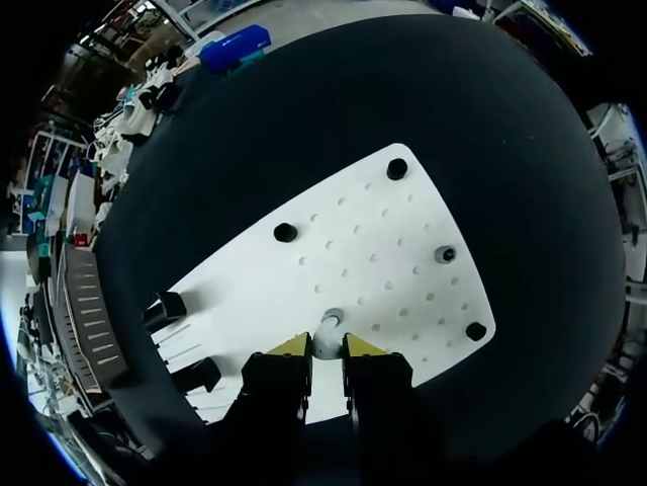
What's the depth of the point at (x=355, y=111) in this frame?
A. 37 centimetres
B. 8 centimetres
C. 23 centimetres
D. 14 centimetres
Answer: D. 14 centimetres
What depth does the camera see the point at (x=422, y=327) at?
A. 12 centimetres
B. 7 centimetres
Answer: A. 12 centimetres
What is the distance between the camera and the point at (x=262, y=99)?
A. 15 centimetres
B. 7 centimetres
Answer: A. 15 centimetres
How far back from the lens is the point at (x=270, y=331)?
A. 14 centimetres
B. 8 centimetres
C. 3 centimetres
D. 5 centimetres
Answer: A. 14 centimetres
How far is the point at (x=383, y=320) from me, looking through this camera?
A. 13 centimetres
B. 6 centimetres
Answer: A. 13 centimetres
